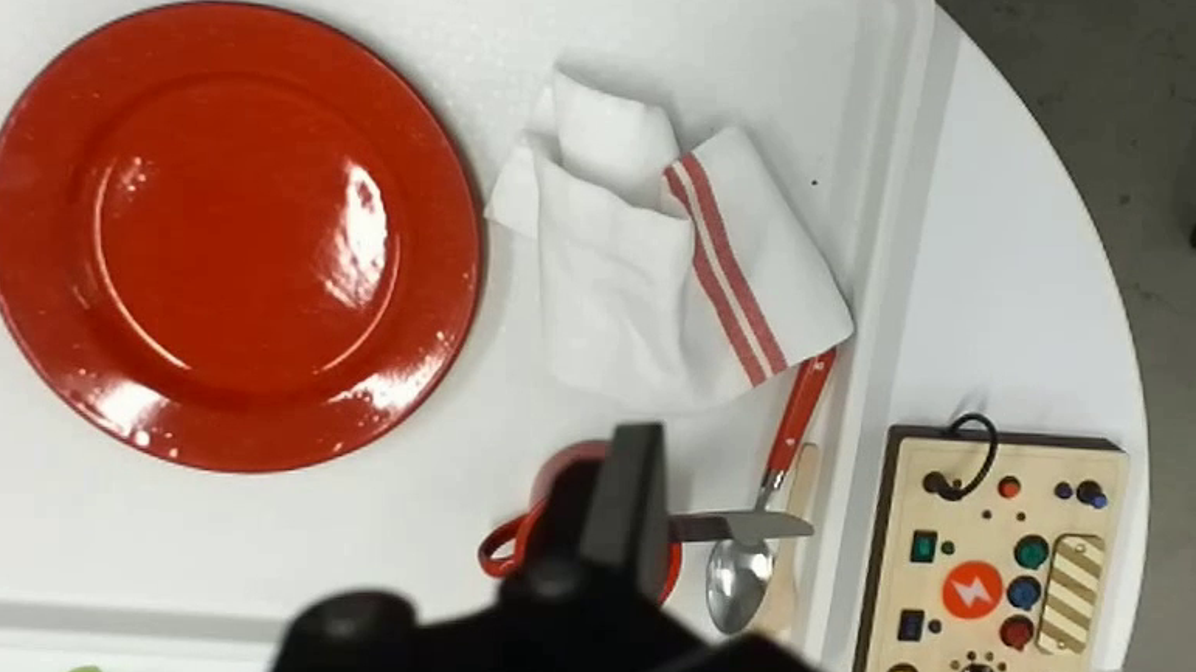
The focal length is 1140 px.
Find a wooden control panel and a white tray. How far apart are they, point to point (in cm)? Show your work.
Wooden control panel: at (985, 526), depth ≈ 68.7 cm
White tray: at (754, 8), depth ≈ 63.4 cm
Offset in the image plane ≈ 32.9 cm
Depth offset = 68.7 - 63.4 = 5.3 cm
Total distance = √(offset in the image plane² + depth offset²) = √(32.9² + 5.3²) = 33.3 cm
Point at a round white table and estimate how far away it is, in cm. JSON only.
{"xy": [1024, 286], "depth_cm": 68.8}
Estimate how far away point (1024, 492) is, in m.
0.686
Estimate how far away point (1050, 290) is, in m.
0.690
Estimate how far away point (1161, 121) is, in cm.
139.6
